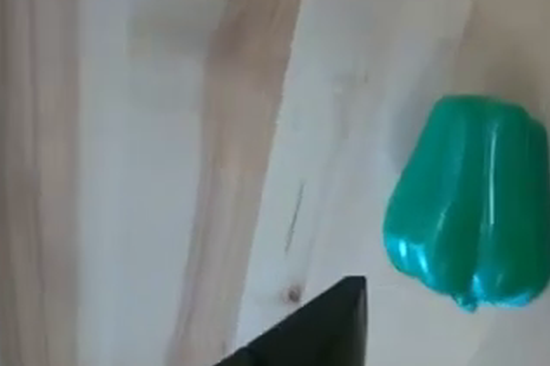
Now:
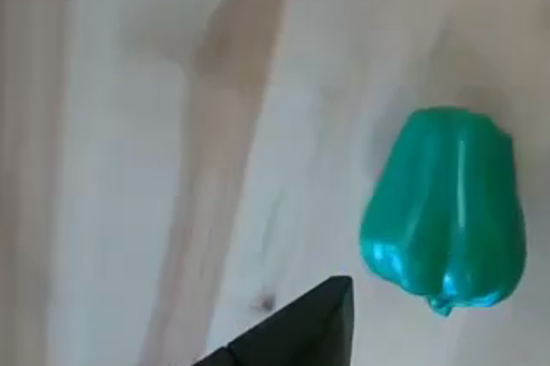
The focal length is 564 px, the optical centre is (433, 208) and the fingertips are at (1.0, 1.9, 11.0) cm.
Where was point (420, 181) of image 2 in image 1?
[448, 176]
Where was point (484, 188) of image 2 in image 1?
[515, 183]
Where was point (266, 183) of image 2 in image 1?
[288, 173]
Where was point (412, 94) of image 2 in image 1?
[439, 79]
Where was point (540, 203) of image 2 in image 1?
out of view
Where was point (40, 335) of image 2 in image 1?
[71, 333]
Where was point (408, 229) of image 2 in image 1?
[435, 226]
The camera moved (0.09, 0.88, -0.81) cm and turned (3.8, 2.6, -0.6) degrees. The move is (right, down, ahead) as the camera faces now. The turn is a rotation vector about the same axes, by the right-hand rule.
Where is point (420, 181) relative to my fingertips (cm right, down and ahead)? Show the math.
Same point in image 1: (448, 176)
Lens distortion: small
With the camera's turn undone = (448, 176) rotated by (-3.8, -2.6, 0.6) degrees = (423, 213)
Shift in y = 213 - 181 = 32 px
Pixels from centre = 213 - 208 = 5 px
Depth = (focal length · move down - pixels from centre · move ahead) / shift = (564 · 0.88 - 5 · (-0.81)) / 32 = (496.32 - (-4.05)) / 32 = 500.37 / 32 = 15.6 cm
Right of the camera = (x - centre x) · depth / focal length = (420 - 433) · 15.6 / 564 = -0.4 cm
Down from the camera = (y - centre y) · depth / focal length = (181 - 208) · 15.6 / 564 = -0.7 cm
From the fingertips = (right, down, depth) - fingertips = (-0.4, -0.7, 15.6) - (1.0, 1.9, 11.0) = (-1.4, -2.6, 4.6) cm
Between the fingers? no
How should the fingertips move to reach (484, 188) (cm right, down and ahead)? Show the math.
Same point in image 1: (515, 183)
Lens distortion: small
With the camera's turn undone = (515, 183) rotated by (-3.8, -2.6, 0.6) degrees = (489, 221)
Shift in y = 221 - 188 = 33 px
Pixels from centre = 221 - 208 = 13 px
Depth = (focal length · move down - pixels from centre · move ahead) / shift = (564 · 0.88 - 13 · (-0.81)) / 33 = (496.32 - (-10.53)) / 33 = 506.85 / 33 = 15.4 cm
Right of the camera = (x - centre x) · depth / focal length = (484 - 433) · 15.4 / 564 = 1.4 cm
Down from the camera = (y - centre y) · depth / focal length = (188 - 208) · 15.4 / 564 = -0.5 cm
From the fingertips = (right, down, depth) - fingertips = (1.4, -0.5, 15.4) - (1.0, 1.9, 11.0) = (0.4, -2.4, 4.4) cm
Between the fingers? no
